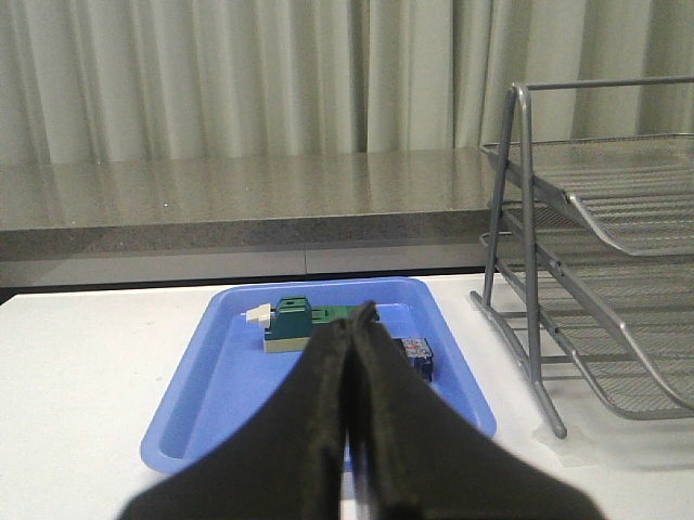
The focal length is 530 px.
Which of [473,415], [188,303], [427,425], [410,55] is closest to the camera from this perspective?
[427,425]

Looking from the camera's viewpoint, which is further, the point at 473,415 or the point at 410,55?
the point at 410,55

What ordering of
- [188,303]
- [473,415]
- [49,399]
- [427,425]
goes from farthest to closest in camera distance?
[188,303], [49,399], [473,415], [427,425]

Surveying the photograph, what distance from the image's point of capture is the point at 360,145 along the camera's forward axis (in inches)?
52.14

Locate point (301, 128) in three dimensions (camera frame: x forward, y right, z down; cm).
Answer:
(128.7, -11.1, -26.1)

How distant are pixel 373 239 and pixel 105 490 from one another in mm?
455

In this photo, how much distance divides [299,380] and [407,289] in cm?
57.6

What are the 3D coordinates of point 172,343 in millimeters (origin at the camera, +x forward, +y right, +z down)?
(600, -197, 121)

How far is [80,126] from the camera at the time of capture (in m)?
1.286

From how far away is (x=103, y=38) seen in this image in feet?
3.960

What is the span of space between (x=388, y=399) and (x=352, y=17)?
1247mm

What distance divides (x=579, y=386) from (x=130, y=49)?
1.193 meters

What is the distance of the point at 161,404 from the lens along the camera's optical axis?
43.7 centimetres

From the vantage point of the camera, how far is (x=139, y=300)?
72.1 centimetres

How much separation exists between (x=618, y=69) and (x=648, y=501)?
1169 millimetres

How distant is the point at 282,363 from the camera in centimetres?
54.1

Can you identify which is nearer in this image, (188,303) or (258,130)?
(188,303)

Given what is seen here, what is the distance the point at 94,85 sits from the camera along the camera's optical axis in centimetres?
124.7

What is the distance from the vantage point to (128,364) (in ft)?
1.848

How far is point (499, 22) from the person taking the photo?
1.208 meters

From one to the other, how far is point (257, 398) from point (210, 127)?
95.8 cm

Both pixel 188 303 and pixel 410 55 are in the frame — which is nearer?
pixel 188 303

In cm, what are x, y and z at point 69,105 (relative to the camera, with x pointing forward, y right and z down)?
(126.2, -65.4, -30.7)
